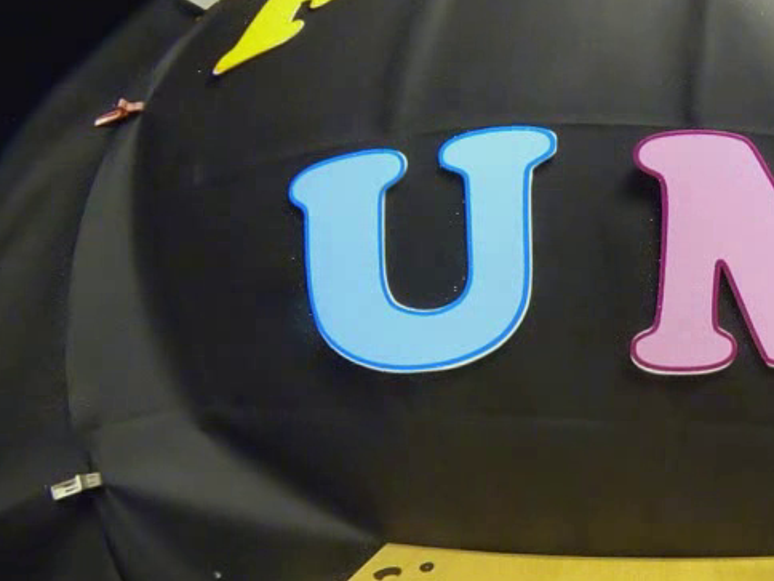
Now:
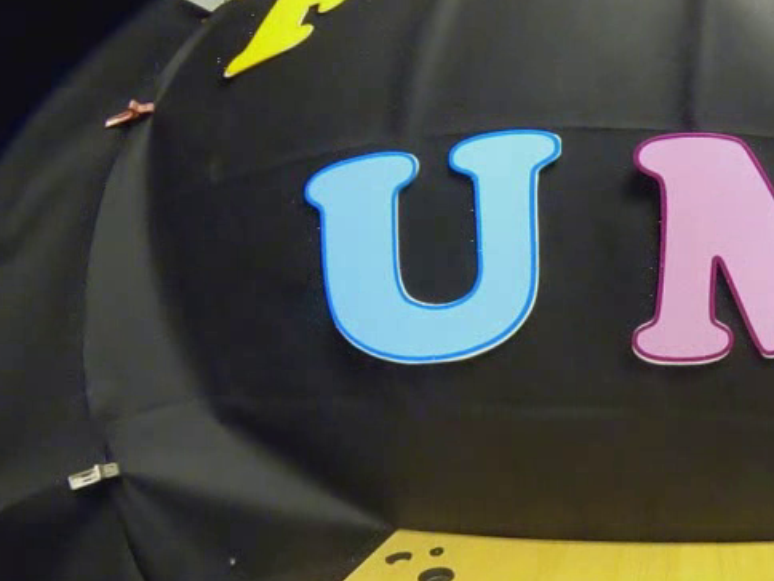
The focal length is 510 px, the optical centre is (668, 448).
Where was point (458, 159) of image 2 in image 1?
[448, 156]
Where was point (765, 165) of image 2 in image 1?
[771, 165]
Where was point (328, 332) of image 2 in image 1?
[312, 339]
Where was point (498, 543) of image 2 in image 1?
[491, 558]
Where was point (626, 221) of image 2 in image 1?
[625, 223]
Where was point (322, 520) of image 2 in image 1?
[309, 534]
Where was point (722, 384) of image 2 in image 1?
[725, 394]
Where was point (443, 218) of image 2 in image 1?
[432, 219]
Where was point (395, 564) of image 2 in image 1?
[384, 579]
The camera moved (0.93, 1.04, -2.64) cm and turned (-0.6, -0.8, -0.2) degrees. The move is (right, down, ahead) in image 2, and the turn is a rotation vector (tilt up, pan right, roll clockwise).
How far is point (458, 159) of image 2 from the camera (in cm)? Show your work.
In image 1: (448, 156)
Lens distortion: too large to triangulate
Estimated depth ≈ 45.4 cm
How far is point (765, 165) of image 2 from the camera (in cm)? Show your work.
In image 1: (771, 165)
Lens distortion: too large to triangulate
Estimated depth ≈ 47.9 cm
